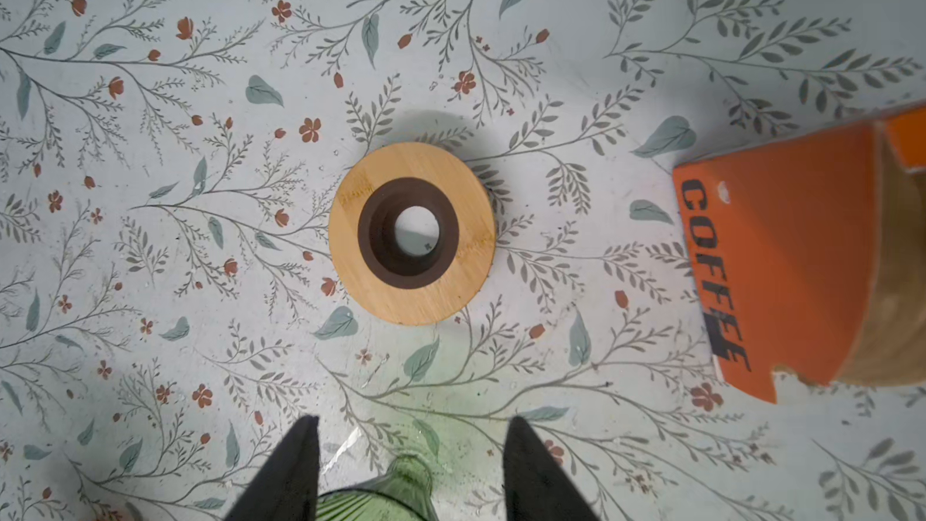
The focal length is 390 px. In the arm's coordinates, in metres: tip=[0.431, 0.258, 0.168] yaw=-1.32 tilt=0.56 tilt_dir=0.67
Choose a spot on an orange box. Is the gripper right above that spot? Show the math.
Orange box: at (780, 204)
Spot straight below the gripper: (469, 310)
Offset right in the image ≈ 0.119 m
Offset up in the image ≈ 0.055 m
Image right, in the arm's axes = (cos(yaw), sin(yaw)) = (cos(-1.32), sin(-1.32)) = (0.248, -0.969)
Image up, in the arm's axes = (-sin(yaw), cos(yaw)) = (0.969, 0.248)
Move = offset right × image right + offset up × image up = 0.119 × (0.248, -0.969) + 0.055 × (0.969, 0.248) = (0.083, -0.102) m
Target = tip + move = (0.431, 0.258) + (0.083, -0.102) = (0.514, 0.156) m
Distance to move = √(0.083² + (-0.102)²) = 0.132 m
Lined up (within 0.02 m)? 0.132 ≥ 0.02, so no
